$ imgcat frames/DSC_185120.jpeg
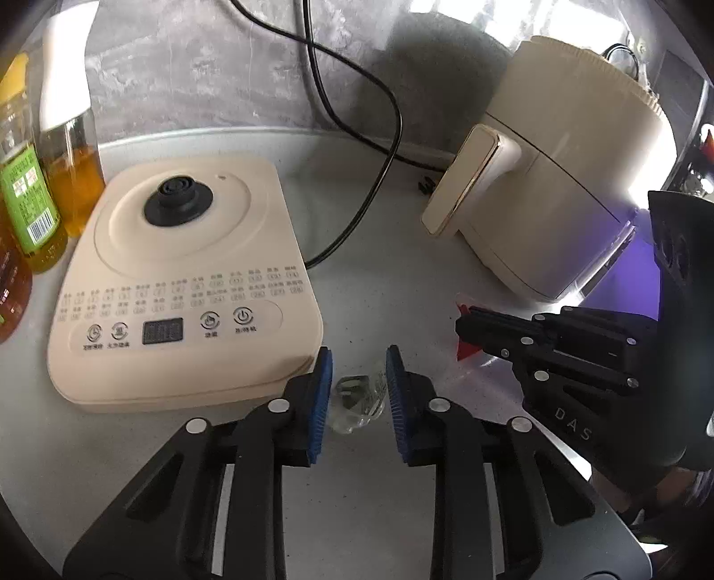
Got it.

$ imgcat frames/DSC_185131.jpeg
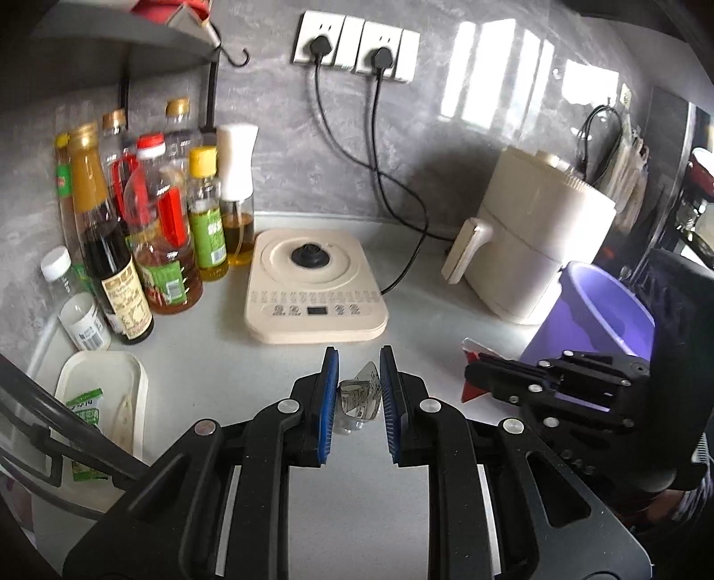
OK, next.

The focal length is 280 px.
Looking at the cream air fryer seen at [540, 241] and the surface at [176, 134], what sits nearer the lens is the surface at [176, 134].
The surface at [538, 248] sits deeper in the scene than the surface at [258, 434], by 256 mm.
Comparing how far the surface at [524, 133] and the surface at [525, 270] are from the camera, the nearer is the surface at [525, 270].
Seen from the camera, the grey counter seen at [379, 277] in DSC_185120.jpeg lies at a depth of 215 mm.
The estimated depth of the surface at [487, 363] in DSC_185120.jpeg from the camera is 190 mm.
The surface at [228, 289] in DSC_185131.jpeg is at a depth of 355 mm.
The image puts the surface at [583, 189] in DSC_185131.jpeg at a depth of 249 mm.
